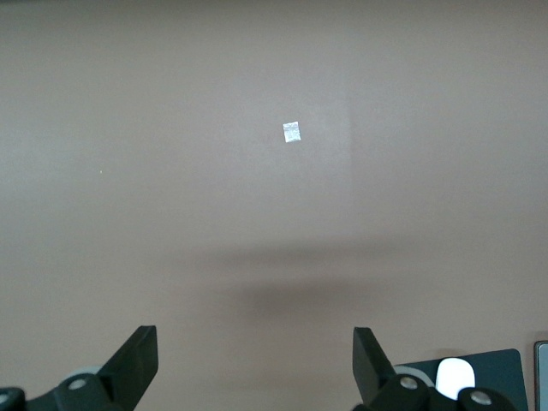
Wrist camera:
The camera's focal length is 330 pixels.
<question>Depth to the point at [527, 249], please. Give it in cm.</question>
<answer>51.5</answer>
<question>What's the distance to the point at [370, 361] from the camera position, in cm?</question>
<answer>12.0</answer>
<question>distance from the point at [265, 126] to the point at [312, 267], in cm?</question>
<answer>23.9</answer>
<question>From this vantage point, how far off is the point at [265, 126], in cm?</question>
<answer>52.3</answer>
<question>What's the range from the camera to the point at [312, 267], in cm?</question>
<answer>54.3</answer>
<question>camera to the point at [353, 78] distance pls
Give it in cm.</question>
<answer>50.5</answer>
